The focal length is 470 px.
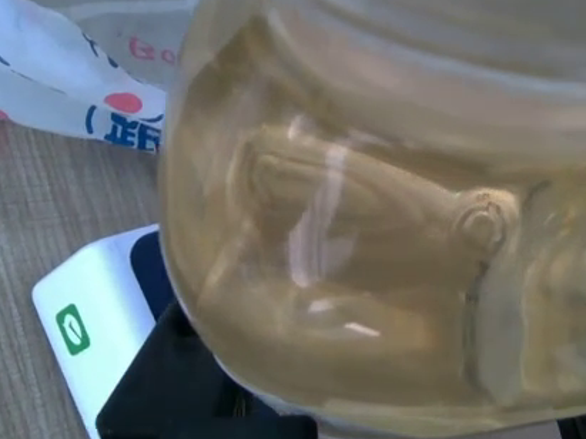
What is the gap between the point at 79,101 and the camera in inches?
8.22

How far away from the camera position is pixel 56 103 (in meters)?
0.208

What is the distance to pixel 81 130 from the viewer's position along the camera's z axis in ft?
0.732

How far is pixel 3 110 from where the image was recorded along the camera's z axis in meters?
0.211

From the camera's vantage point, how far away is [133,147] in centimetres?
24.1

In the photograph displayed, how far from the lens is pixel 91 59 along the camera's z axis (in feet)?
0.631

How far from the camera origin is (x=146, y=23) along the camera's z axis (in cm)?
28.1
